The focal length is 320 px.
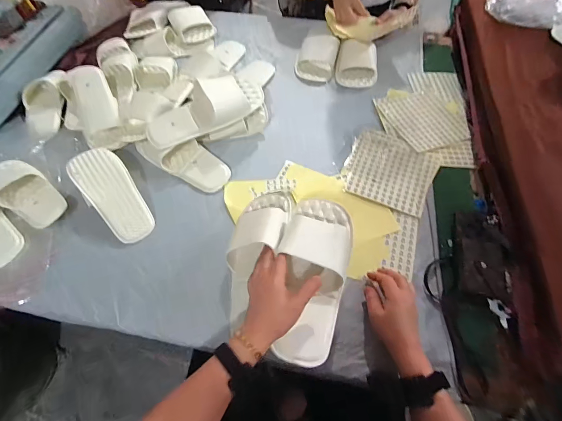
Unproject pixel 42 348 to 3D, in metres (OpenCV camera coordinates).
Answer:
(-0.791, 0.456, 0.995)

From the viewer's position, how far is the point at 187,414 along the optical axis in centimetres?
35.7

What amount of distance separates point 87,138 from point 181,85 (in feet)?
0.902

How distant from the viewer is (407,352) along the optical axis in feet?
1.548

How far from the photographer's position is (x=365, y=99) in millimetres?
816

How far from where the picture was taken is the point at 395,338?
482 mm

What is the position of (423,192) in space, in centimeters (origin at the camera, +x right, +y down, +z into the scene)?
(29.1, -3.7, 68.5)

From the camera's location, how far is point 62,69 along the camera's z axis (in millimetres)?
824

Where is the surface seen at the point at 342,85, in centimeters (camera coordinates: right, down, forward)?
(15.4, -32.4, 83.9)

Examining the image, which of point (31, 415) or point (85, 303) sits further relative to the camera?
point (31, 415)

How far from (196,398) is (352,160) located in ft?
1.797

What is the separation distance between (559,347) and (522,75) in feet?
1.823

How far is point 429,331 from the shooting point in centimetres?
54.7

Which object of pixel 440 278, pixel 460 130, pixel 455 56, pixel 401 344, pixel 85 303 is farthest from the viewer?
pixel 455 56

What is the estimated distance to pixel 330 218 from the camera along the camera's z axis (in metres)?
0.562

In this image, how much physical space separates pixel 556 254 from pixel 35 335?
52.84 inches

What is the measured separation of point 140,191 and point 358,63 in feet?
2.063

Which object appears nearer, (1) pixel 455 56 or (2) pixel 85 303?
(2) pixel 85 303

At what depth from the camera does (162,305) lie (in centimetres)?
54.6

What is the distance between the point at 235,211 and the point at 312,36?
22.89 inches

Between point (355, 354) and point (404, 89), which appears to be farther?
point (404, 89)

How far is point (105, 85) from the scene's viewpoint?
74.7 centimetres

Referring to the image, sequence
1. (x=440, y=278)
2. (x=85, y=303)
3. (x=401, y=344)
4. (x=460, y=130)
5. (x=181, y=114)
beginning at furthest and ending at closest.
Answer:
1. (x=460, y=130)
2. (x=181, y=114)
3. (x=440, y=278)
4. (x=85, y=303)
5. (x=401, y=344)
